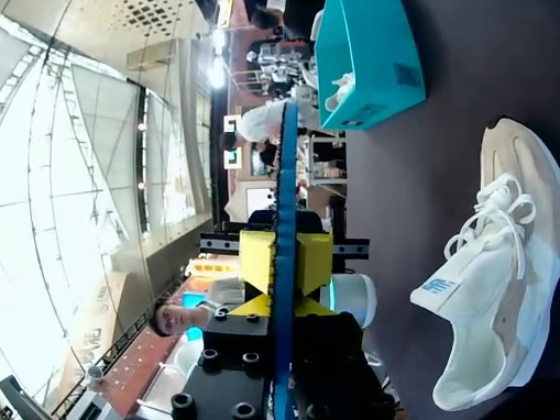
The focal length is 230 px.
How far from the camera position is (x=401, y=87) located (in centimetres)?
31.0

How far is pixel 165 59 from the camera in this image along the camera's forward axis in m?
4.633

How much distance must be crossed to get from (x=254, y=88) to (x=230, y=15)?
2.413 m

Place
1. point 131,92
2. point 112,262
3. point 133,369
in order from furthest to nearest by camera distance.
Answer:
point 131,92
point 112,262
point 133,369

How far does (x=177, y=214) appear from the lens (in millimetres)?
6326

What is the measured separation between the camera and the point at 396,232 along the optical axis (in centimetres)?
49.1

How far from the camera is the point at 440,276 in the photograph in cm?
13.4

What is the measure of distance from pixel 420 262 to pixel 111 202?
17.696ft

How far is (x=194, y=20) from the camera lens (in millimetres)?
4319

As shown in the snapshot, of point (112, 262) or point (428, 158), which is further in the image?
point (112, 262)

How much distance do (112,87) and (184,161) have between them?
10.292 ft

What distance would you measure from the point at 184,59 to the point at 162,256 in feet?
17.665

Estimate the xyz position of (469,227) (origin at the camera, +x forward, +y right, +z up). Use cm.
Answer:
(15.6, 16.9, -1.6)

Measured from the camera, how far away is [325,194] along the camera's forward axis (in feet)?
9.241

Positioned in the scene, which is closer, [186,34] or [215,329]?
[215,329]

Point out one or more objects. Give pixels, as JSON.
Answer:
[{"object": "insole", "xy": [286, 156]}, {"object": "shoe", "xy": [498, 267]}]

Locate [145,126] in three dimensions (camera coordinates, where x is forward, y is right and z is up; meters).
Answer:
(4.953, -3.457, 2.117)

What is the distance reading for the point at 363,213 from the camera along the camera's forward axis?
73.2 centimetres
